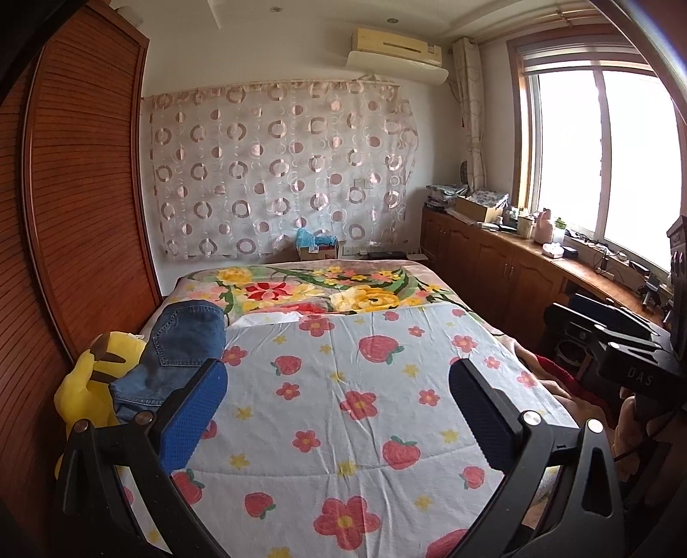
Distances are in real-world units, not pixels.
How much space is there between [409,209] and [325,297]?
1.395 metres

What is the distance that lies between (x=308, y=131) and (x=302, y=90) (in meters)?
0.348

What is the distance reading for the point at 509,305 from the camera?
136.5 cm

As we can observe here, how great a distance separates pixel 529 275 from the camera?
1.194m

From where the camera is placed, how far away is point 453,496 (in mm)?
207

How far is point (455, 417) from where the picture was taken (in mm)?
312

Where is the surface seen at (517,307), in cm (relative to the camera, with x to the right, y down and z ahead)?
(106.5, 11.3, 130.0)

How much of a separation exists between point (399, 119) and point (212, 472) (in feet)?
7.679

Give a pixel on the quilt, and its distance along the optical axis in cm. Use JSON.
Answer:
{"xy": [364, 412], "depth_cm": 33.1}

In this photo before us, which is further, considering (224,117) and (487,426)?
(224,117)

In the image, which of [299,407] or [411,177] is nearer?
[299,407]

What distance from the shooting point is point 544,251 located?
113.9cm

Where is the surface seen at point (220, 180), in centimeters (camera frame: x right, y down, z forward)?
(-88.0, -81.0, 175.7)

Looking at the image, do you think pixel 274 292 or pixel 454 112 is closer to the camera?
pixel 274 292

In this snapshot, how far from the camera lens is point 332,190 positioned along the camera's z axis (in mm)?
1985

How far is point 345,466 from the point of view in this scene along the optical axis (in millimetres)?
257

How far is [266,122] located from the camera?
1.647m

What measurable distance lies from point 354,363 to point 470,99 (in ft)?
7.289
